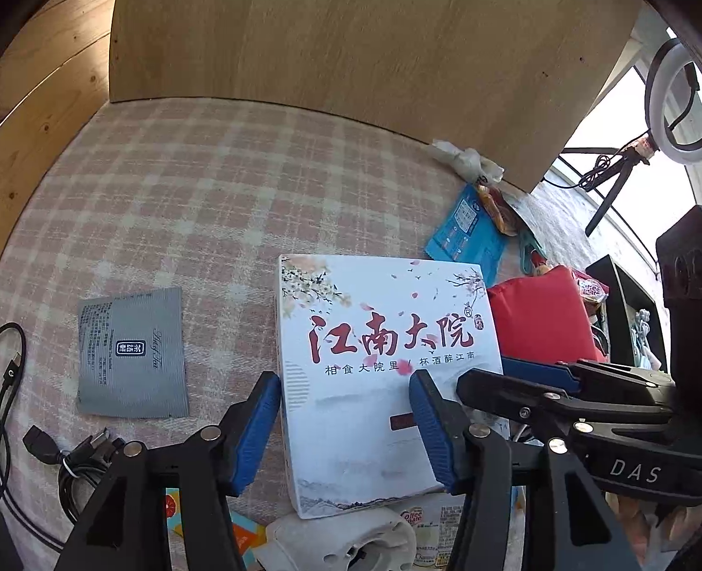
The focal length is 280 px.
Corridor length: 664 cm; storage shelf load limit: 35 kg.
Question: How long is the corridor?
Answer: The corridor is 664 cm long.

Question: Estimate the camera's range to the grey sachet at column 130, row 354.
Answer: 4.4 inches

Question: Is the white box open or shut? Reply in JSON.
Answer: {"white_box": "shut"}

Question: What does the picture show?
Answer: A robot gripper reaches towards a white box with Chinese writing on a cloth-covered table, with packets, cables and other clutter around it.

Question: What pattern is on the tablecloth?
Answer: The tablecloth has a checked pattern in pinkish beige and cream.

